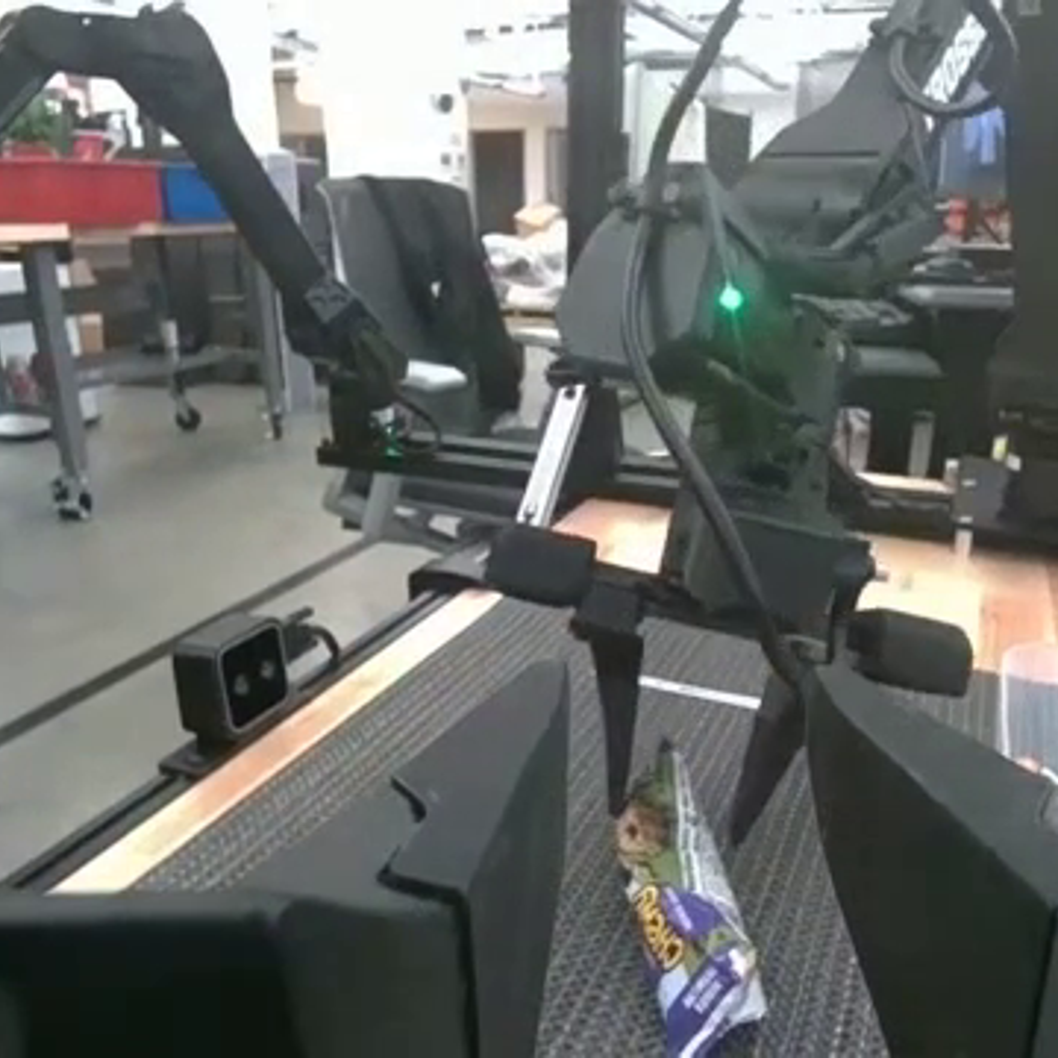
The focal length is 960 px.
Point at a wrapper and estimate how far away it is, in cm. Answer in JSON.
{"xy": [703, 965], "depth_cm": 29.5}
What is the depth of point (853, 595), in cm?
33.0
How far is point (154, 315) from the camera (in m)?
4.249
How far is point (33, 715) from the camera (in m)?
2.139
